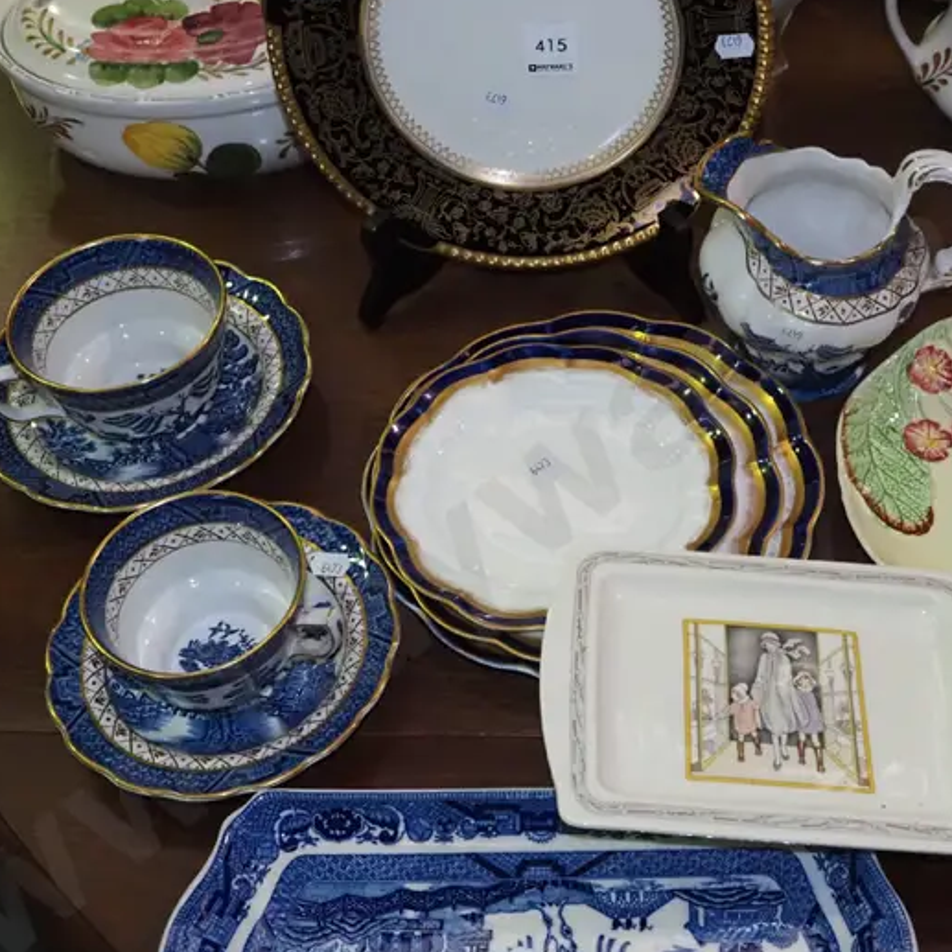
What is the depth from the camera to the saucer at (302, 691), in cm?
70.7
